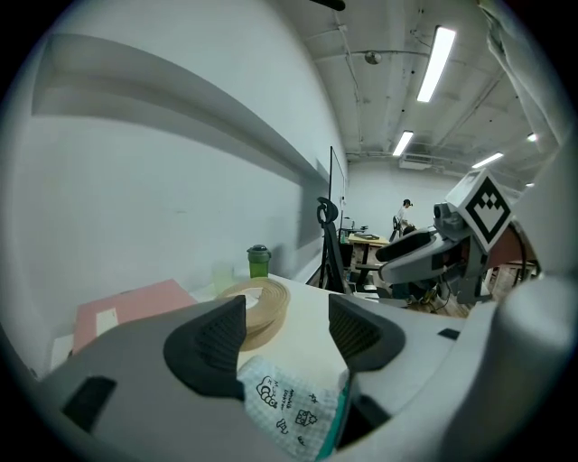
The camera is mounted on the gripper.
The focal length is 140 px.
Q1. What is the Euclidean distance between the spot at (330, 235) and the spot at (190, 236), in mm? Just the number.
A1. 622

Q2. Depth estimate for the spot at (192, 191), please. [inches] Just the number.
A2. 17.5

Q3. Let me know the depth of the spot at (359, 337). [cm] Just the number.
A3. 5.6

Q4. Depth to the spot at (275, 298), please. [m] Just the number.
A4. 0.315

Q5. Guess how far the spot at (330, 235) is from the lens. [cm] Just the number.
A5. 66.7

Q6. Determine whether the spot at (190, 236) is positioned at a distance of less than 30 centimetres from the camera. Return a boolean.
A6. false

